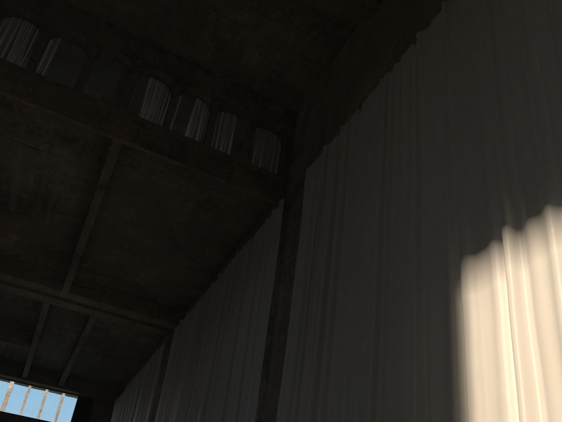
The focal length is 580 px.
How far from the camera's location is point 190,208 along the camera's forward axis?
45.4ft

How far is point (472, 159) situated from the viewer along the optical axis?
627 cm

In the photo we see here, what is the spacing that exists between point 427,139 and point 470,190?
1.42m

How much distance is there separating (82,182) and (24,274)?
4.75 m

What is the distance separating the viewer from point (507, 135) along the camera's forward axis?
5.90 meters

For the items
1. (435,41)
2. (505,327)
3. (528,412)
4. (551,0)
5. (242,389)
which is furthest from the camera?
(242,389)

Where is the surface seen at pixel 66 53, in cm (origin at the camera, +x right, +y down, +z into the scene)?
(-564, -408, 1631)

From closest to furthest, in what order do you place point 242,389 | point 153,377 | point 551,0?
1. point 551,0
2. point 242,389
3. point 153,377

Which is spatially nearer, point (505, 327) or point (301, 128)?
point (505, 327)

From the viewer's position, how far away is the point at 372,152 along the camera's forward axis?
8760 mm

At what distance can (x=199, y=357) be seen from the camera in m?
13.9

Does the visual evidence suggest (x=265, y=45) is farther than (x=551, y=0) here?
Yes

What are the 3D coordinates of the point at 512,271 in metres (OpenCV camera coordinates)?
(2.00, 0.52, 4.92)

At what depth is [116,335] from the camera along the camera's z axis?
20268 mm

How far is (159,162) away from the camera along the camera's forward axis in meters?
12.7

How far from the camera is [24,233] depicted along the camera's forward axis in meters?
15.6

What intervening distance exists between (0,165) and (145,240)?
367 cm

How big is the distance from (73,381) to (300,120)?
16.9 meters

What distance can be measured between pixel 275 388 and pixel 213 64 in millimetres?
7409

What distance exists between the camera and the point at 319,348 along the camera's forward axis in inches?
312

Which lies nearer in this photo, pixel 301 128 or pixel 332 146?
pixel 332 146

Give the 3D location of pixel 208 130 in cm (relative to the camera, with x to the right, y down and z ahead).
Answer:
(-150, -163, 1251)

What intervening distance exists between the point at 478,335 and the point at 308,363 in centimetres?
350
